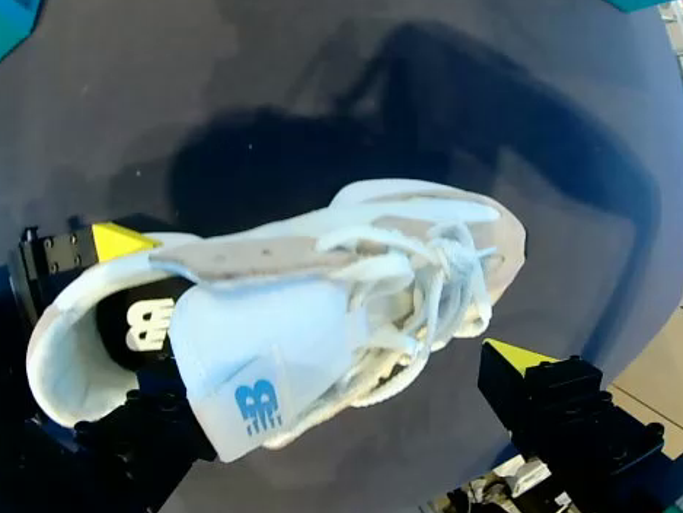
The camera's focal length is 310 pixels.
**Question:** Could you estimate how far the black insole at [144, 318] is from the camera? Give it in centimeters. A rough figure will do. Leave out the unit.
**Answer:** 15

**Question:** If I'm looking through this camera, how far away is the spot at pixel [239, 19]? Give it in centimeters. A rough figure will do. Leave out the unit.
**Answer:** 15

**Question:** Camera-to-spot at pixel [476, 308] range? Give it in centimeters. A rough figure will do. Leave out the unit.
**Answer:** 14

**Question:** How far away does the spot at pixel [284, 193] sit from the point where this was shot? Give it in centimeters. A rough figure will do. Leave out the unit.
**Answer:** 19

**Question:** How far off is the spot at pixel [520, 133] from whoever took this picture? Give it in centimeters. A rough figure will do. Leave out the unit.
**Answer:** 21

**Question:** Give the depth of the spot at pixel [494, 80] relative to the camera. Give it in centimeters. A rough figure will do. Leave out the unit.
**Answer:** 19

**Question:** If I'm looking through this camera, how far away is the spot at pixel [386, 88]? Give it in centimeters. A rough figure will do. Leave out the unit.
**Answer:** 18

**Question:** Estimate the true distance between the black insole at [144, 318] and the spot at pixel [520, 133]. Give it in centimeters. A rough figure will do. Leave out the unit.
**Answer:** 30

